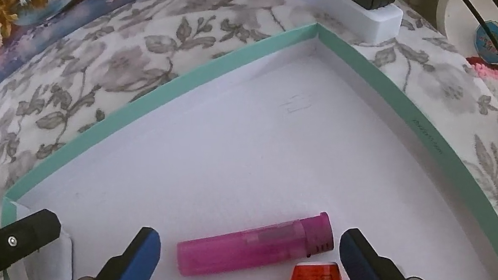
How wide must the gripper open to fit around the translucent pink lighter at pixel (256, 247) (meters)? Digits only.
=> 0.020
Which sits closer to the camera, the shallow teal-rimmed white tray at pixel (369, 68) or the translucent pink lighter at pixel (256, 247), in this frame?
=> translucent pink lighter
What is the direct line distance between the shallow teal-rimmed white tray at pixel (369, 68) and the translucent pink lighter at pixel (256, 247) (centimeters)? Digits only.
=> 13.1
